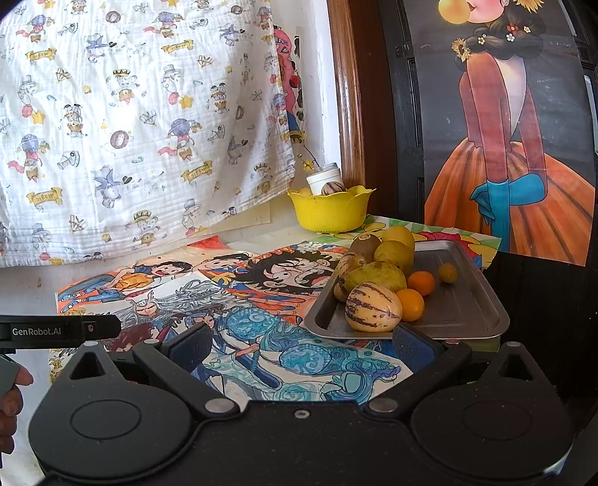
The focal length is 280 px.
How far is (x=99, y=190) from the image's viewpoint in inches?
14.89

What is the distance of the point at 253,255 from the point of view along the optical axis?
1.745ft

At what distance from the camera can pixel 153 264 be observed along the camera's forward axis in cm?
48.9

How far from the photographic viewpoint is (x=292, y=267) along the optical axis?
0.459m

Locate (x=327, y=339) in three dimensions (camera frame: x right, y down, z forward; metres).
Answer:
(0.023, 0.075, 0.250)

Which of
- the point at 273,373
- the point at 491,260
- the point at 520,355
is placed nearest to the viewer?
the point at 520,355

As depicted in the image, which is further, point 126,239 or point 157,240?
point 157,240

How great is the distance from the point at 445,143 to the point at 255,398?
0.871 metres

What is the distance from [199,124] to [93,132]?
0.213m

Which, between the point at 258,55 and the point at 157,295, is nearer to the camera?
the point at 157,295

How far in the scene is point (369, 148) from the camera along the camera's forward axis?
74.6cm

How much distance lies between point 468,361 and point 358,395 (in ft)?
0.383

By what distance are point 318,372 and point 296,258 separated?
30.9 cm

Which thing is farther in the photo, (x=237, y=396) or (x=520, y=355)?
(x=237, y=396)

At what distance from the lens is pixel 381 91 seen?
755 millimetres

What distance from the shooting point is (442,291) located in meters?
0.309

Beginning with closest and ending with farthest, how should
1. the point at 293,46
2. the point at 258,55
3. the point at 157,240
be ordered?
the point at 157,240, the point at 258,55, the point at 293,46

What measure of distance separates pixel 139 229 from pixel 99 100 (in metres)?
0.262

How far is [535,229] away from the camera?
2.025 ft

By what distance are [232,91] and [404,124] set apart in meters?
0.585

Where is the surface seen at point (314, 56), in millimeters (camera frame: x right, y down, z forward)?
(40, -626, 704)

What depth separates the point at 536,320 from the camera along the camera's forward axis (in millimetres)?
643

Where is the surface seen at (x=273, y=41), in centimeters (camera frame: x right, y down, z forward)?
(-7.5, -57.2, 57.6)
